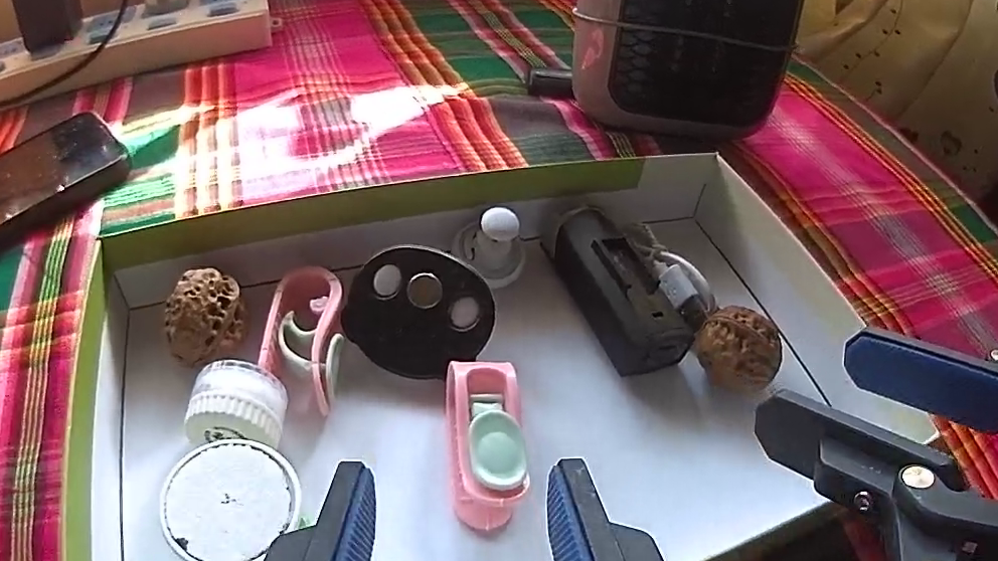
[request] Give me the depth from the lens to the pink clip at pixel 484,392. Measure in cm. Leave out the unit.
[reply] 17.6
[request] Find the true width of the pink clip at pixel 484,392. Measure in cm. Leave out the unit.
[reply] 1.9
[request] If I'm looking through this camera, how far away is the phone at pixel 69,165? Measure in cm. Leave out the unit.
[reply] 24.8
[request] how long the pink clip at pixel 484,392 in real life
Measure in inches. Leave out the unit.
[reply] 1.8
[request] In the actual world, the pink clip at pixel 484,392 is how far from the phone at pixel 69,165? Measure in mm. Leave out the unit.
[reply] 226
